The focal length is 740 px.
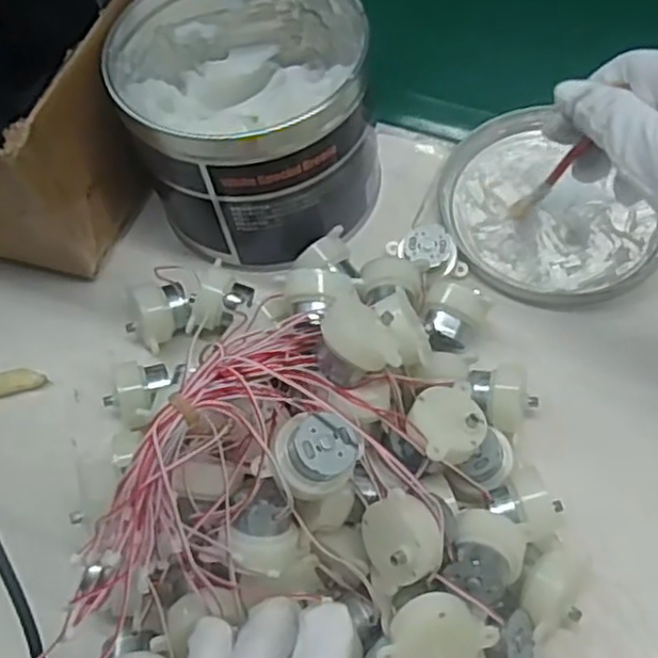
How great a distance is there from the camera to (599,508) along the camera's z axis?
0.330 meters

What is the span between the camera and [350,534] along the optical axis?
302 mm

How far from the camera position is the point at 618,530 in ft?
1.061

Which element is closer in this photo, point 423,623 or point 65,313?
point 423,623

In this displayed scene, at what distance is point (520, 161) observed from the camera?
433 millimetres

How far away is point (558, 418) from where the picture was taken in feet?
1.159

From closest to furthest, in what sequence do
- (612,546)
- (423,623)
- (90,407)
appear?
(423,623) < (612,546) < (90,407)

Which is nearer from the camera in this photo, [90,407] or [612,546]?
[612,546]

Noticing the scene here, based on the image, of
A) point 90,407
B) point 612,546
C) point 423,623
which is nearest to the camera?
point 423,623

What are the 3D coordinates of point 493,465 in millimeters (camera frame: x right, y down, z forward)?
(72, 60, 319)

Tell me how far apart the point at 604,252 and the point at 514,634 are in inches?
8.39

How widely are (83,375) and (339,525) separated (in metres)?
0.176

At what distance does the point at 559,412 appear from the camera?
355mm

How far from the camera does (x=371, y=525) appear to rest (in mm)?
284

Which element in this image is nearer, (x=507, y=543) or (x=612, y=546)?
(x=507, y=543)

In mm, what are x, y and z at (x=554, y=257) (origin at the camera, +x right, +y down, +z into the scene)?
(124, -39, 401)

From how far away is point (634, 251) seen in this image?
1.299ft

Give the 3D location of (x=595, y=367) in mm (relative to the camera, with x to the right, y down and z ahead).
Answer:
(132, 19, 359)

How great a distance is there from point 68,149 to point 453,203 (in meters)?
0.207

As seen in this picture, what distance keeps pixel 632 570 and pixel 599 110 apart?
0.196 metres

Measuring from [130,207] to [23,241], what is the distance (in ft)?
0.202

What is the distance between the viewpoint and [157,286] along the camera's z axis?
0.381m

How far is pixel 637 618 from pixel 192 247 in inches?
11.50
